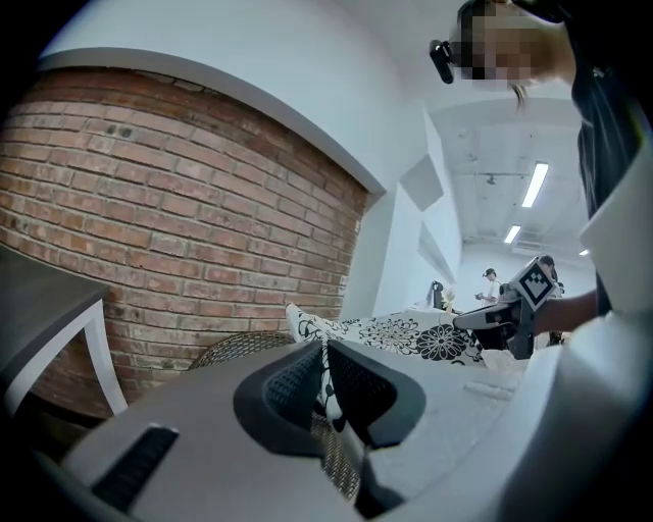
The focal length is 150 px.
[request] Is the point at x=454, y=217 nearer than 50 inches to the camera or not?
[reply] no
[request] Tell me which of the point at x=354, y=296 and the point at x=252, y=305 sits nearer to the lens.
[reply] the point at x=252, y=305
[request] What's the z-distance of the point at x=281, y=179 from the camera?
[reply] roughly 21 inches
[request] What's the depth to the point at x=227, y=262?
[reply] roughly 18 inches
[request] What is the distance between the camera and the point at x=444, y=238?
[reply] roughly 72 inches
